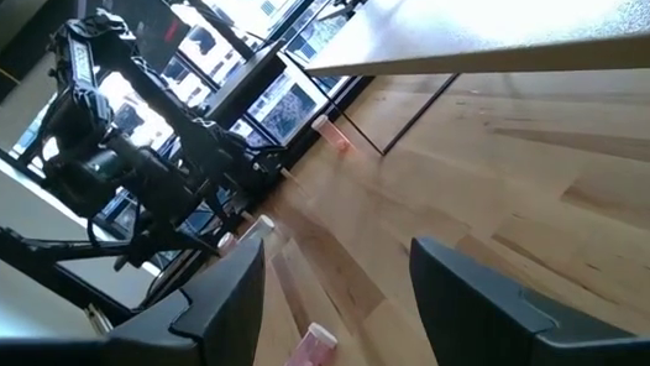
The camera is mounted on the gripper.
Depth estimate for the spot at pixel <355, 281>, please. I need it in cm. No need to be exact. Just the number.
39
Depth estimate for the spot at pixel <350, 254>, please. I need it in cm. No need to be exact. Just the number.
42
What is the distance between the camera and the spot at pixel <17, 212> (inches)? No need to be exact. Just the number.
109
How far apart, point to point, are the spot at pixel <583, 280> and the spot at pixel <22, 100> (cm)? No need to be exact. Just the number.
356
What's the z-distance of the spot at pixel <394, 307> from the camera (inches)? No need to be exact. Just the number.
13
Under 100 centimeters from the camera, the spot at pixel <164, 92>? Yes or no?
yes
